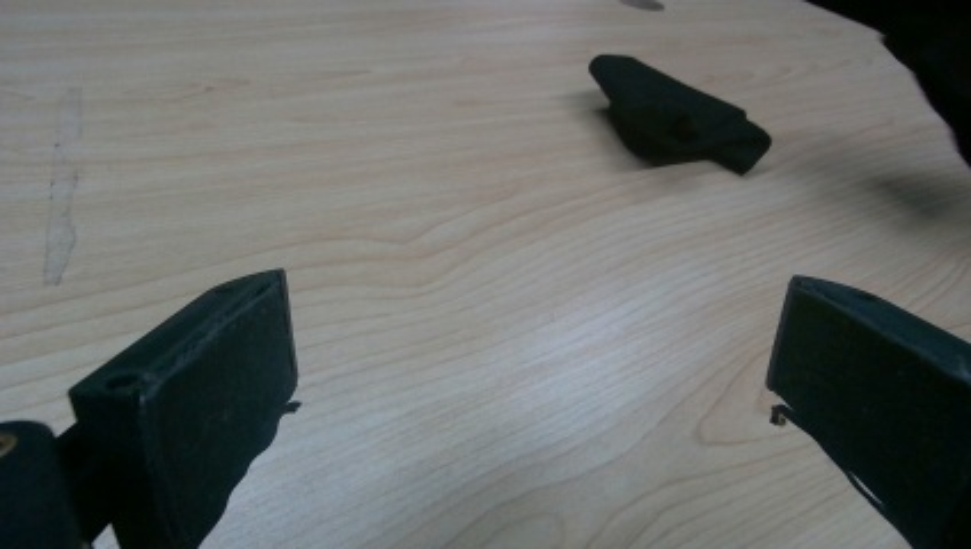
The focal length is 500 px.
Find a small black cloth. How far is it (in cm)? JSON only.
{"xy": [679, 126], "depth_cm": 24.8}
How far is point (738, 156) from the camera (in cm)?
27.2
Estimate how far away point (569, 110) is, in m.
0.307
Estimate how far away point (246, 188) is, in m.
0.214
